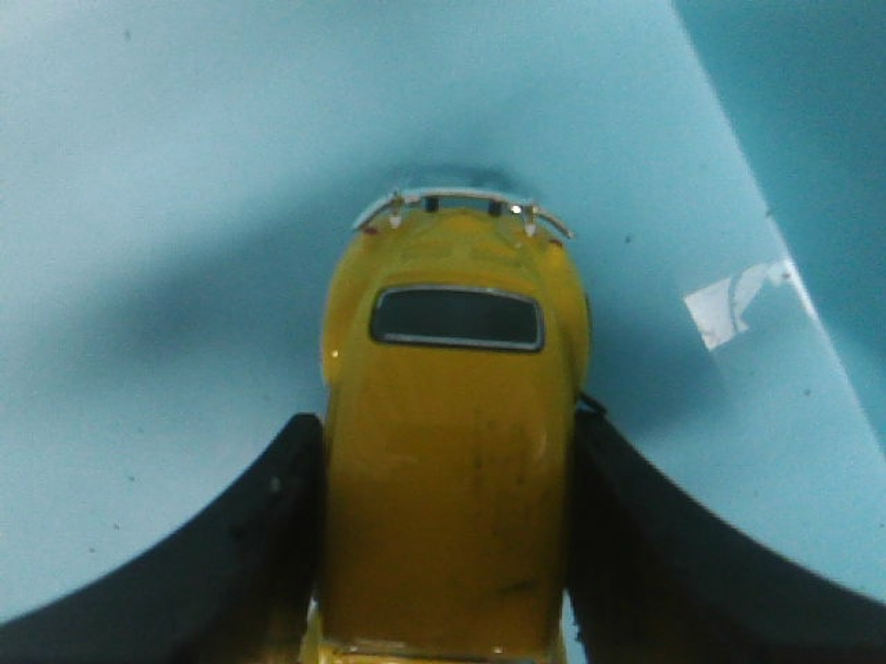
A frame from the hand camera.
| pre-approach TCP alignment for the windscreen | Right: 0.1 inches, up: 1.3 inches |
